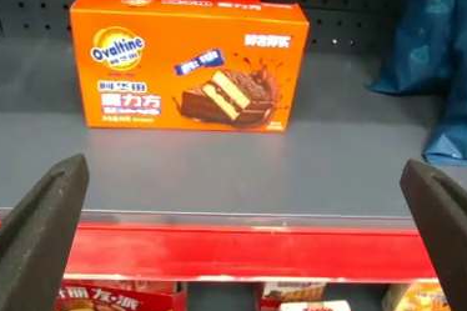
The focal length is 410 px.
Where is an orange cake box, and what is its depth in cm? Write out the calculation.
Position in the image: (189, 63)
Endpoints: (76, 59), (299, 71)
Size in the image = √((299 - 76)² + (71 - 59)²) = 223 px
True size ≈ 16.9 cm
Depth = focal length · true size / size in the image = 410 · 16.9 / 223 = 31.1 cm
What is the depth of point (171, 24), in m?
0.291
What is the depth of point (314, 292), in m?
0.593
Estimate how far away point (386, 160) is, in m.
0.351
